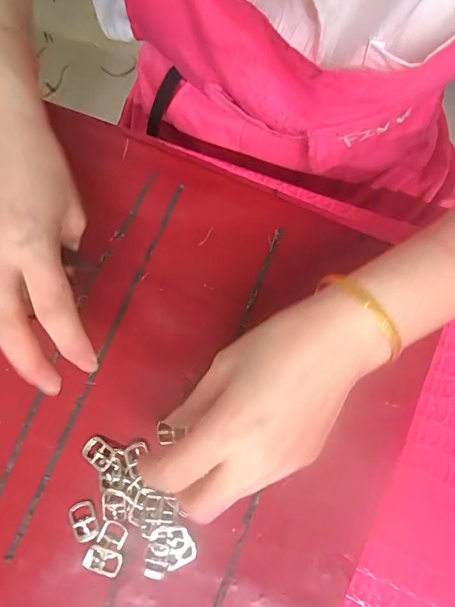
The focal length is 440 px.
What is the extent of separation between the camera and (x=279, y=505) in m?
0.250

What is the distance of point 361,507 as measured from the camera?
0.849ft

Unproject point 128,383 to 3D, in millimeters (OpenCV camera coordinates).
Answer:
(-61, 49, 268)

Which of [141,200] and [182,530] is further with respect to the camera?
[141,200]

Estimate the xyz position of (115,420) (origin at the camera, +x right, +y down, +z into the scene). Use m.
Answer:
(-0.067, 0.070, 0.263)

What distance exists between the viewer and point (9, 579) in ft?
0.785

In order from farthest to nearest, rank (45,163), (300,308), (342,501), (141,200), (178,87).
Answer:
(178,87) > (141,200) > (342,501) > (45,163) > (300,308)

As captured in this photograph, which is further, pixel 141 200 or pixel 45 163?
pixel 141 200

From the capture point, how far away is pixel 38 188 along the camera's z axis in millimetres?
216

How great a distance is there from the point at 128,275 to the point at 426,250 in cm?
17.8

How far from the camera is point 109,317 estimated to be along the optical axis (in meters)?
0.279

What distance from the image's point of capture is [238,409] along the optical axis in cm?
18.7

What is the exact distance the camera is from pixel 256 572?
0.798 feet

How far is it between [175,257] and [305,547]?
7.50 inches

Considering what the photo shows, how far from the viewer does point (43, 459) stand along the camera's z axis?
0.257 m

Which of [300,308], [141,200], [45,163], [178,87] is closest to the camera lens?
[300,308]

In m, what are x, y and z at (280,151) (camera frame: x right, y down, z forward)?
(0.047, -0.133, 0.383)

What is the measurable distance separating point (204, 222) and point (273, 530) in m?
0.196

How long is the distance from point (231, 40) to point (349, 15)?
0.217ft

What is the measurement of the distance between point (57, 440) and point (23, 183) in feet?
0.484

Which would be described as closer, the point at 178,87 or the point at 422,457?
the point at 422,457

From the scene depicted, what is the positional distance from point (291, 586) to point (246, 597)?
0.083 feet

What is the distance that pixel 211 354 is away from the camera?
27.6 centimetres
